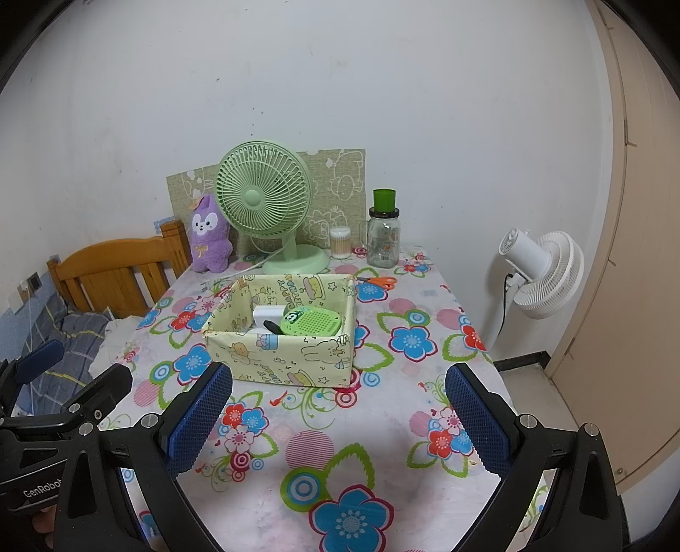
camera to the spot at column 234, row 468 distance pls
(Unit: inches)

9.6 in

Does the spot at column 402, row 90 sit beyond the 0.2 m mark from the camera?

yes

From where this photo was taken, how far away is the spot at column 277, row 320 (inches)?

16.6 in

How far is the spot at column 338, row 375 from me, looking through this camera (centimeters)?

32.9 cm

